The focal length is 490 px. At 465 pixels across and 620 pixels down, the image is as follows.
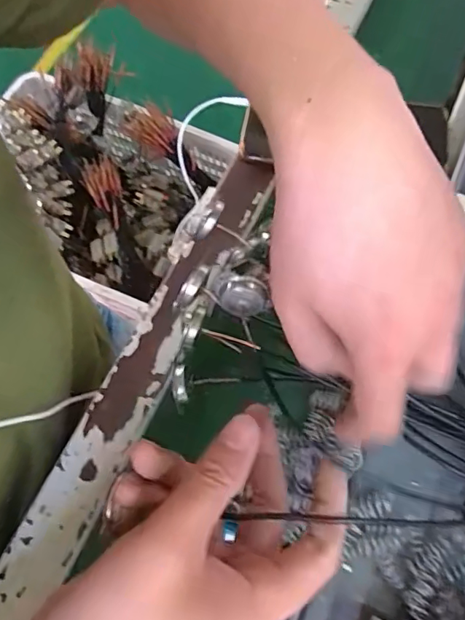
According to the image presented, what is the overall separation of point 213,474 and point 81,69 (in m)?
0.886

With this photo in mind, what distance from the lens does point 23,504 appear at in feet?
1.160

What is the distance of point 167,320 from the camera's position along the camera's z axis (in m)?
0.354

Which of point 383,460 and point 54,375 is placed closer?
point 383,460

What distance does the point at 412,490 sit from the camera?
28.4cm

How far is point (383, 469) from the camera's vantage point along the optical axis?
0.293 metres

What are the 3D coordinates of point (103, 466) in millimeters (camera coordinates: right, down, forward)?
(-79, 95, 328)

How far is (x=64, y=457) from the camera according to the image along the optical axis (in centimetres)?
33.4

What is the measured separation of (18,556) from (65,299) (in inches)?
6.12

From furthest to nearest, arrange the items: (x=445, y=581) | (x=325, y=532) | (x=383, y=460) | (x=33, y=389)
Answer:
(x=33, y=389) → (x=383, y=460) → (x=445, y=581) → (x=325, y=532)

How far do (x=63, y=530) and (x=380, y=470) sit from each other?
193 mm

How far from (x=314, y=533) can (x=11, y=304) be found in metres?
0.208

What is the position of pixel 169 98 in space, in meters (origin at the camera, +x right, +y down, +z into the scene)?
(-0.131, -0.459, 1.017)

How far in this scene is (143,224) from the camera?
0.952m

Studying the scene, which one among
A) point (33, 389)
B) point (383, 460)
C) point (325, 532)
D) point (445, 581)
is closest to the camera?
point (325, 532)

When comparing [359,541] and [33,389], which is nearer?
[359,541]

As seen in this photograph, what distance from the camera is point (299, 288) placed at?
0.623 feet

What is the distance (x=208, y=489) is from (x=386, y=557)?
0.417 ft

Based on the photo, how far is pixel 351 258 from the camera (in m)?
0.174

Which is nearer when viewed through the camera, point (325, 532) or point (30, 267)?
point (325, 532)

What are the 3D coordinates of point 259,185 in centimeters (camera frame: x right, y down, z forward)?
(2.2, -10.1, 37.8)

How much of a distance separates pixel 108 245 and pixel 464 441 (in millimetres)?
748

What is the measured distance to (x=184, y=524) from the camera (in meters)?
0.192
